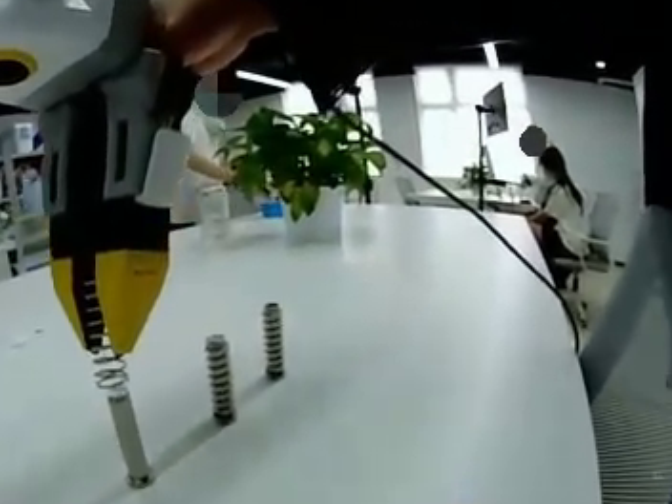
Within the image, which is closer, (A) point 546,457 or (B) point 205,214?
(A) point 546,457

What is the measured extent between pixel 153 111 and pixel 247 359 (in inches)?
9.58

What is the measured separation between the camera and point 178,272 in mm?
702

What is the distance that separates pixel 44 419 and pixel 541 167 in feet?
10.702

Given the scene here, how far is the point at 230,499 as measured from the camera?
0.554ft

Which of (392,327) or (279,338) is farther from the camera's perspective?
(392,327)

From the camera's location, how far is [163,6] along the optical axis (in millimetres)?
158

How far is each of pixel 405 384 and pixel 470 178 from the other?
393.4cm

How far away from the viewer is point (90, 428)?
217 millimetres

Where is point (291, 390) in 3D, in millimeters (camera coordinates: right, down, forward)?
(-31, 101, 282)

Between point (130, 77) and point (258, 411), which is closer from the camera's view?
point (130, 77)

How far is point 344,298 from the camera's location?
1.645 feet

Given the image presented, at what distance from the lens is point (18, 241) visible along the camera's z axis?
227.8 centimetres

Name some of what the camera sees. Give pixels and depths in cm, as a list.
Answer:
- spring (109, 377): 15.6 cm

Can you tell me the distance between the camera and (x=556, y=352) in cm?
34.9

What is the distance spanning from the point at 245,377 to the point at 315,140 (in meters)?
0.665

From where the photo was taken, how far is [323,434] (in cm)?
22.9

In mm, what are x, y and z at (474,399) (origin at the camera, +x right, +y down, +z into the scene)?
(105, 99, 269)
